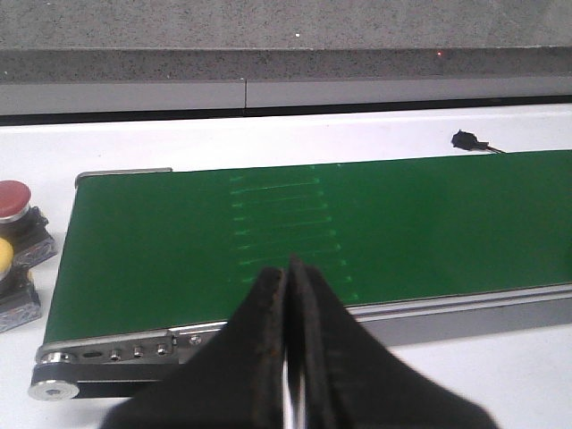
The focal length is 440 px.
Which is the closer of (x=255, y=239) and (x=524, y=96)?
(x=255, y=239)

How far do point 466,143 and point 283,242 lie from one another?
0.321 meters

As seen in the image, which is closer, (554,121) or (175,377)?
(175,377)

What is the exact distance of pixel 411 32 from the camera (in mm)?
550

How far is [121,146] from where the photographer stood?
0.505 meters

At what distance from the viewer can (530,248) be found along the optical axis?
13.96 inches

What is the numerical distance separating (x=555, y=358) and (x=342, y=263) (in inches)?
7.88

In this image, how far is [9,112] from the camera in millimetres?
514

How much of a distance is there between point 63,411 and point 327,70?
426 millimetres

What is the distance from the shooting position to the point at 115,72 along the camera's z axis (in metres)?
0.489

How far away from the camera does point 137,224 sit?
343 mm

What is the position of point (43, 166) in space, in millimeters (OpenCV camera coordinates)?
(-260, -30, 473)

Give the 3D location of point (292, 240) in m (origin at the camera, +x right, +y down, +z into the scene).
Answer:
(0.005, 0.036, 0.344)

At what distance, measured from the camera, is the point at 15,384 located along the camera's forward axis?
320 mm

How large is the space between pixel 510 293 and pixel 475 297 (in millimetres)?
29

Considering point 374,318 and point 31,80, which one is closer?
point 374,318

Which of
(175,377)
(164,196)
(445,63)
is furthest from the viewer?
(445,63)

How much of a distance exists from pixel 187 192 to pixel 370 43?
298 millimetres

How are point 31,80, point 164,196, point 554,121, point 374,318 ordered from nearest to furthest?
point 374,318, point 164,196, point 31,80, point 554,121

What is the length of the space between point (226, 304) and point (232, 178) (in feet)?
0.408

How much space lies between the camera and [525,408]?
0.334 m

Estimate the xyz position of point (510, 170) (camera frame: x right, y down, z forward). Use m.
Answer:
(0.212, -0.023, 0.418)

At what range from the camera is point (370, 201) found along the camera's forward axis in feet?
1.247
